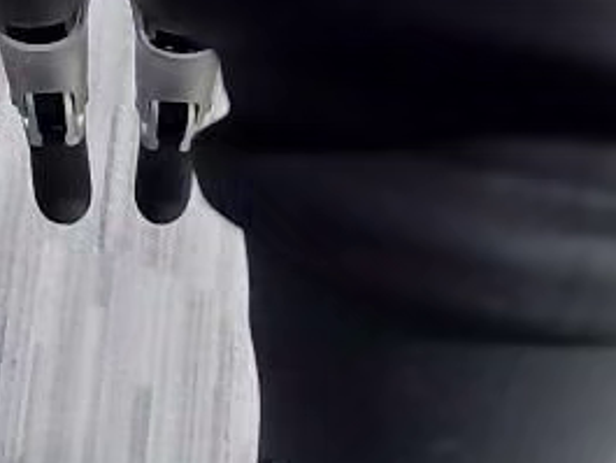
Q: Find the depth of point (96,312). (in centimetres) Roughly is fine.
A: It's about 65 cm away.
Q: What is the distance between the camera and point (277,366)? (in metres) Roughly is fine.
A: 0.07 m from the camera.
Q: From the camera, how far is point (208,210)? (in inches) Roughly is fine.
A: I'd estimate 31 in.
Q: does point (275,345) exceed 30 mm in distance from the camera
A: Yes.
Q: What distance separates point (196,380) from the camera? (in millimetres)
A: I'd estimate 726 mm.
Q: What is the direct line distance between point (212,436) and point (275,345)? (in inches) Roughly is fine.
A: Somewhere around 27 in.
